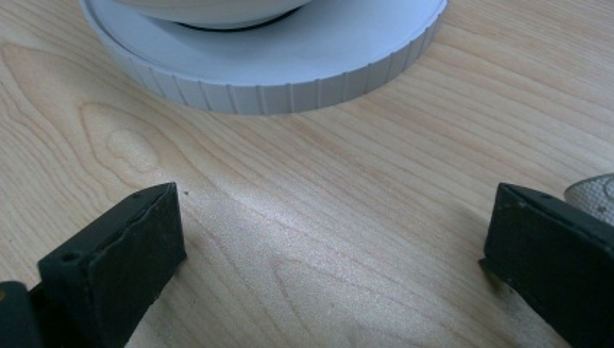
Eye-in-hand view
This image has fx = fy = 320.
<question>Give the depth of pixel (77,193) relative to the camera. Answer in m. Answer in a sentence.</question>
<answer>The z-distance from the camera to pixel (77,193) is 0.104 meters.</answer>
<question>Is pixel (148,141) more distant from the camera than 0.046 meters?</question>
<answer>yes</answer>
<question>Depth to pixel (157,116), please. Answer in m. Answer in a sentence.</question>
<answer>Seen from the camera, pixel (157,116) lies at a depth of 0.119 meters.</answer>
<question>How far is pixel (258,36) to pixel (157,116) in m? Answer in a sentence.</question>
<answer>Measured point to point, pixel (258,36) and pixel (157,116) are 0.049 meters apart.</answer>
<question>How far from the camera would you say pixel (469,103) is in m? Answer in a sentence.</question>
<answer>The z-distance from the camera to pixel (469,103) is 0.121 meters.</answer>
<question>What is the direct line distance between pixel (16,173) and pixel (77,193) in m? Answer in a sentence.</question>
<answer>The actual distance between pixel (16,173) and pixel (77,193) is close to 0.025 meters.</answer>
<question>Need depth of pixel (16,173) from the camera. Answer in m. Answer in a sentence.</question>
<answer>Seen from the camera, pixel (16,173) lies at a depth of 0.108 meters.</answer>
